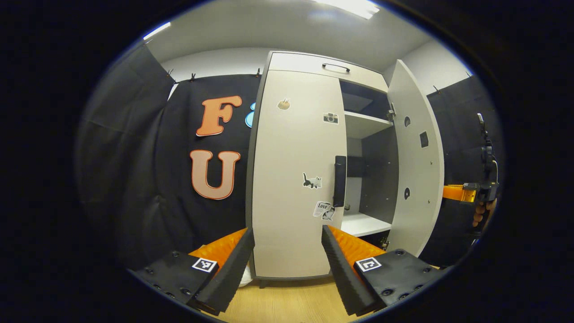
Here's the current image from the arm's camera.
(1) The drawer at (314, 65) is how far from the camera (centimeters)? A rough figure will do. Tell me briefly.
Solution: Approximately 44 cm.
(2) Compare the shelf at (365, 123) with pixel (333, 236): which one is closer to the camera? Tell me briefly.
Solution: Looks like pixel (333, 236).
(3) Can you measure the shelf at (365, 123) to the dark vertical handle at (339, 181) (centimeters)? A rough figure will do. Tell me briefly.
Solution: 35 cm
(4) depth from camera for pixel (271, 242)
I need it in centimeters. A rough figure will do. Tell me briefly.
Solution: 36 cm or so.
